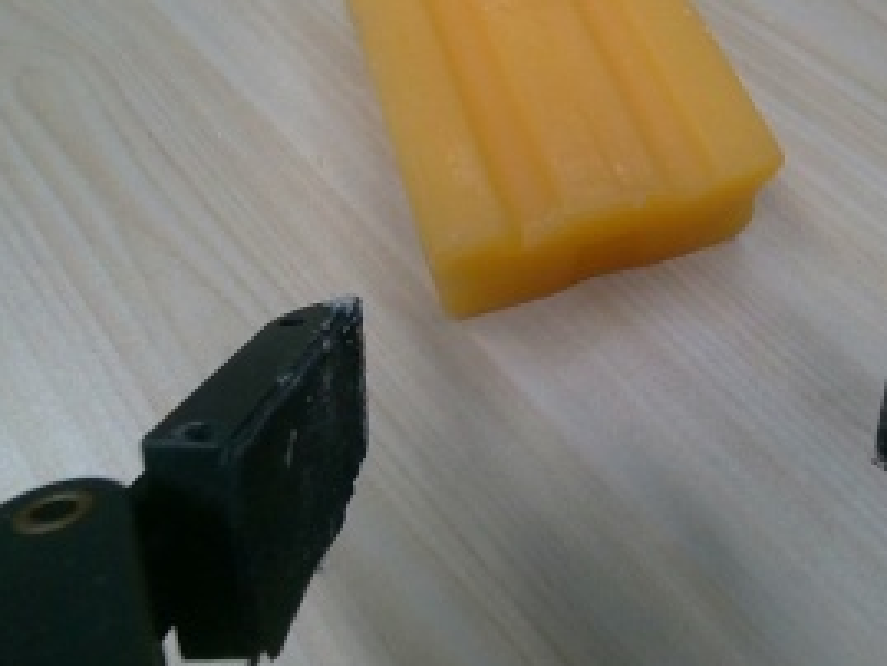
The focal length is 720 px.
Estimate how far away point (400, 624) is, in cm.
12.7
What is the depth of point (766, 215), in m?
0.17
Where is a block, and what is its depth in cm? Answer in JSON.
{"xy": [549, 74], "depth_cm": 14.5}
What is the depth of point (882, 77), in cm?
19.0
